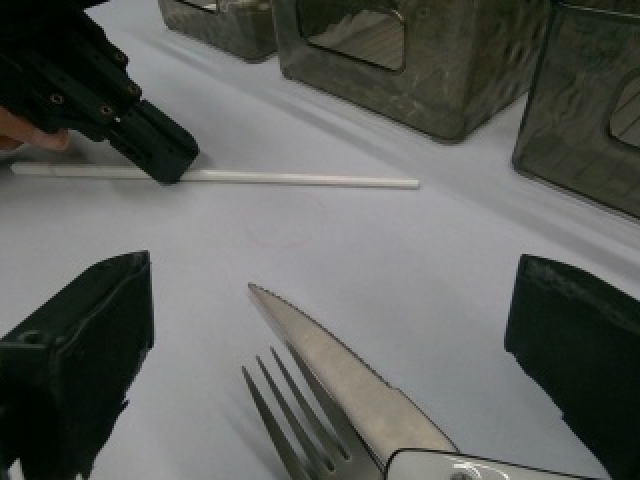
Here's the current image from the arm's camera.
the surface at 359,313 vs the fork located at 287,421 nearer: fork located at 287,421
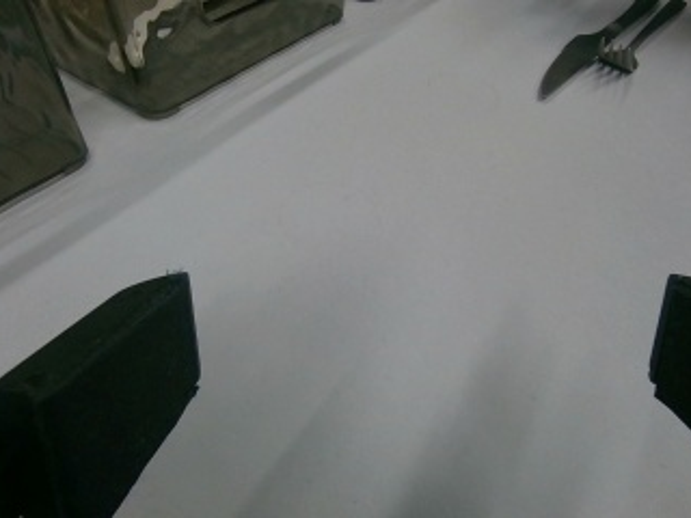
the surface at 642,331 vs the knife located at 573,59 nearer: surface at 642,331
